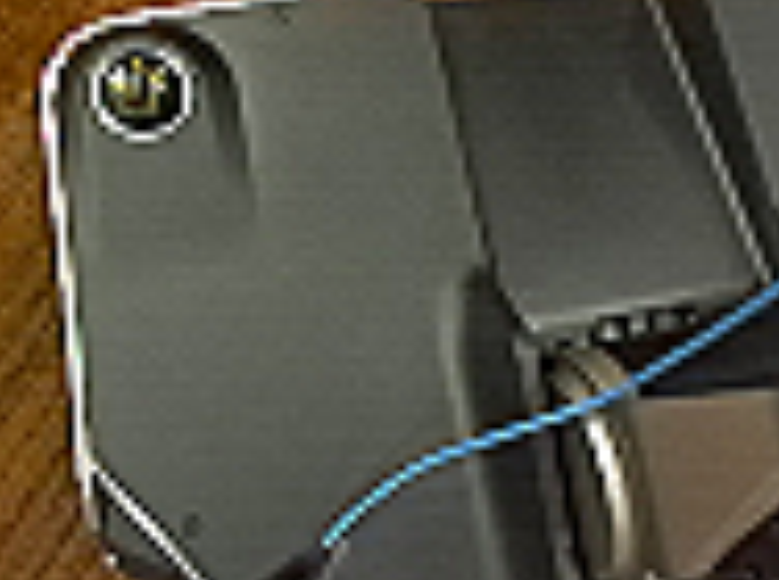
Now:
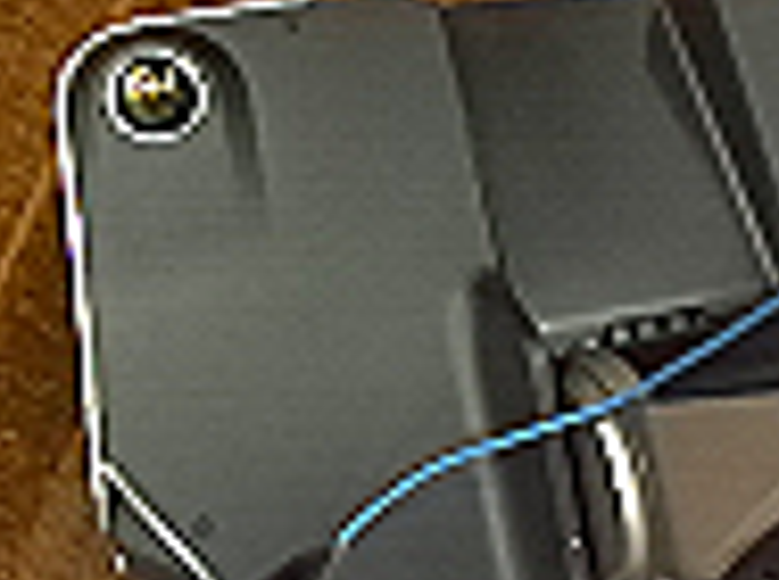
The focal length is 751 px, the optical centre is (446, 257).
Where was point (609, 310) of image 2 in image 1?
[599, 308]
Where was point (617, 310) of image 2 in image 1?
[607, 308]
